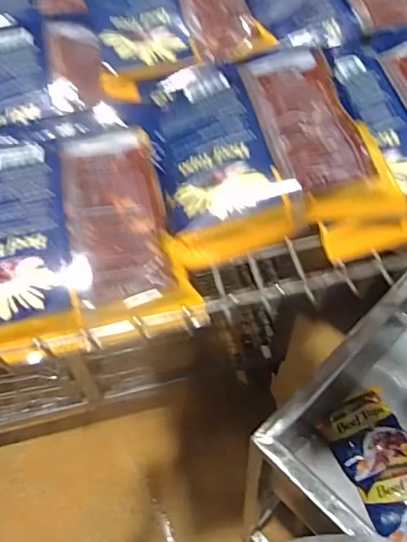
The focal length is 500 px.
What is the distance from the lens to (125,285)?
288mm

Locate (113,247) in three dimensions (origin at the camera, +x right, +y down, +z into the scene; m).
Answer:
(-0.054, -0.014, 0.292)

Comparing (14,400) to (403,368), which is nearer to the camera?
(403,368)

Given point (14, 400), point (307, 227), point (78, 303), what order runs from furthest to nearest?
1. point (14, 400)
2. point (307, 227)
3. point (78, 303)

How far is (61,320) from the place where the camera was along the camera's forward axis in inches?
11.13

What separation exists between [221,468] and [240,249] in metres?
1.365

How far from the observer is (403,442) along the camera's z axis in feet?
2.898

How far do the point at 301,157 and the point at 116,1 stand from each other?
8.45 inches

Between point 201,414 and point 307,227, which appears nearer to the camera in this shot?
point 307,227

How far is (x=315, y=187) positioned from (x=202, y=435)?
1.353 meters

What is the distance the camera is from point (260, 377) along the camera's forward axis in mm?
1527

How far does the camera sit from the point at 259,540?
1191 millimetres

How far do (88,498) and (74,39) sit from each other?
129.2 cm

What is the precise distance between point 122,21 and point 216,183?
175 mm

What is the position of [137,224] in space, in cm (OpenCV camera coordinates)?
(-4.1, -2.9, 30.3)

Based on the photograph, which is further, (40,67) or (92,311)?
(40,67)

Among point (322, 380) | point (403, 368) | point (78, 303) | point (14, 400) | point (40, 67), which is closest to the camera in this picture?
point (78, 303)

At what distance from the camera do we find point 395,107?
13.01 inches

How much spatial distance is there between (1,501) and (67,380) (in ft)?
1.513

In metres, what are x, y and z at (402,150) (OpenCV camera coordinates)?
(0.126, -0.077, 0.318)

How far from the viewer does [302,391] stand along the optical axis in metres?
0.769

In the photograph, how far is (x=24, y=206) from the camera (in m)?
0.301

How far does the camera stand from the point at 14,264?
283 mm
